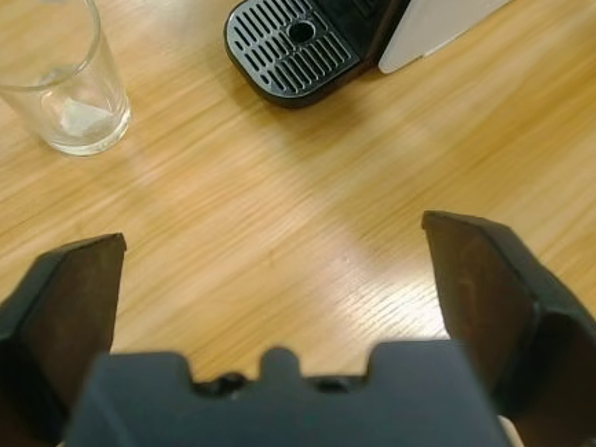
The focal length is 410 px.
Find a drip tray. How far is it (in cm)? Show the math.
Location: (281, 40)
Edge pixels: (247, 0), (324, 93)
Apparent span = sqrt((324 - 247)**2 + (93 - 0)**2) = 121 px
Physical span ~ 8.6 cm
Depth = focal length * physical span / apparent span = 410 * 8.6 / 121 = 29.1 cm
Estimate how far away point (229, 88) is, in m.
0.305
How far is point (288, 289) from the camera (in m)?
0.284
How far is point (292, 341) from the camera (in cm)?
27.7
